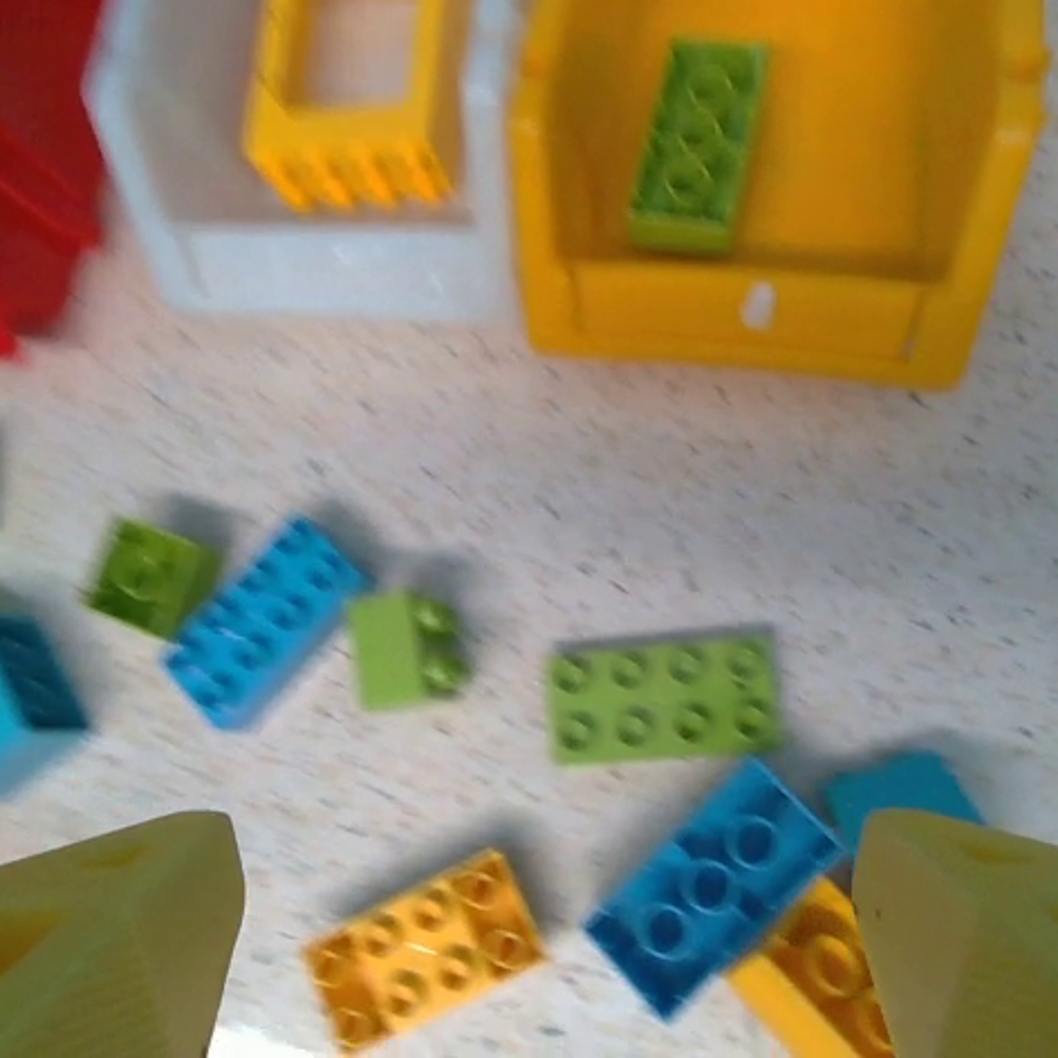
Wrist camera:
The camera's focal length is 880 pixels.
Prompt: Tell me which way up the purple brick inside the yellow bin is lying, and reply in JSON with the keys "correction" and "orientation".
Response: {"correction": "The brick inside the yellow bin is green, not purple.", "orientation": "upside down, with its hollow underside facing the camera"}

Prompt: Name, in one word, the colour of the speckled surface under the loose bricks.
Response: White

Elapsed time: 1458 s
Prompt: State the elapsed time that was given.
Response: The elapsed time is 1458 s.

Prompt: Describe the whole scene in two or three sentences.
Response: Toy building bricks in green, blue, teal and yellow are scattered over a pale, speckled surface, some of them upside down. Along the top are a white bin holding a yellow frame-like piece and a yellow bin holding a green brick, with part of a red object at the left. Two yellowish gripper fingers show in the bottom corners.

